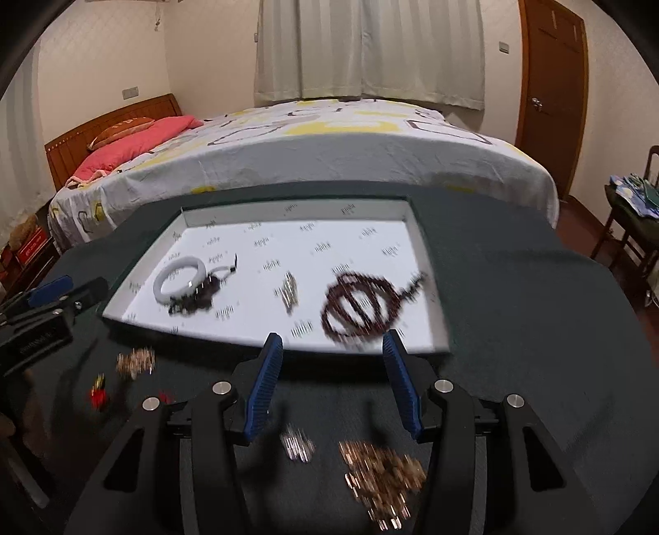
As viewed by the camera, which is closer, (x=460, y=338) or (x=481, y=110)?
(x=460, y=338)

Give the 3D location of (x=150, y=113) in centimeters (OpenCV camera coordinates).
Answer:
(-145.2, -129.0, 128.5)

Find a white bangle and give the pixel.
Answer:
(180,279)

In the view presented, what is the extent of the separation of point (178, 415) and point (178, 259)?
27.5cm

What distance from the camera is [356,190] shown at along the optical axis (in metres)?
0.42

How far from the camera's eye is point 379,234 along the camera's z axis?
290 millimetres

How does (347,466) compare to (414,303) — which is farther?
(414,303)

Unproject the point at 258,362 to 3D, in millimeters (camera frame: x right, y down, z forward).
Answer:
(-29, 34, 93)

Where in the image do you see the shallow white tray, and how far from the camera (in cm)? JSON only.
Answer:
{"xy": [420, 230], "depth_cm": 24.4}

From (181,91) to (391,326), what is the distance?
2.50 m

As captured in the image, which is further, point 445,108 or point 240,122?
point 445,108

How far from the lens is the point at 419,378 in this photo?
0.08 m

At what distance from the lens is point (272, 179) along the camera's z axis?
494 millimetres

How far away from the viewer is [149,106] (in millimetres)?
1256

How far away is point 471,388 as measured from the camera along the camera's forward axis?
0.15 meters

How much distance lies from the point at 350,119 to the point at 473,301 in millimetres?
628

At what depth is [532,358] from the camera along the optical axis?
0.511 feet

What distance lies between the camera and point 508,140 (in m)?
1.45

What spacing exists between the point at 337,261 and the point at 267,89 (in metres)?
1.87
